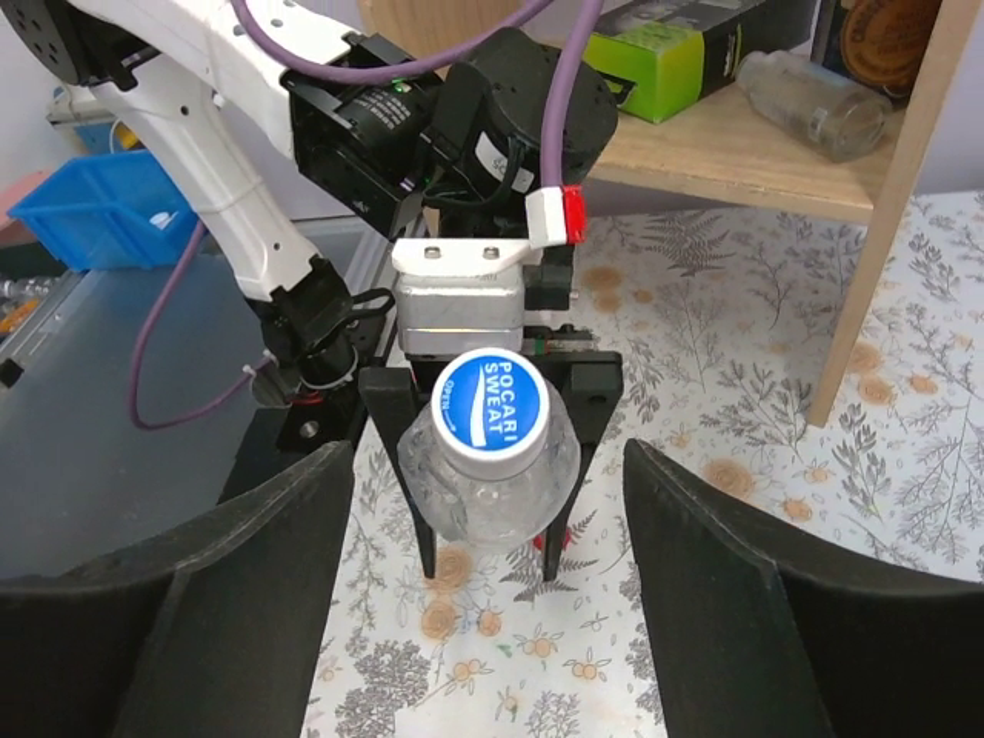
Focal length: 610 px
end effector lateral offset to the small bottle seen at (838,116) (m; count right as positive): 0.214
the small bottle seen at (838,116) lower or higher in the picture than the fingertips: higher
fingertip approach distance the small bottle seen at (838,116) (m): 0.280
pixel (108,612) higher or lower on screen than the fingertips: lower
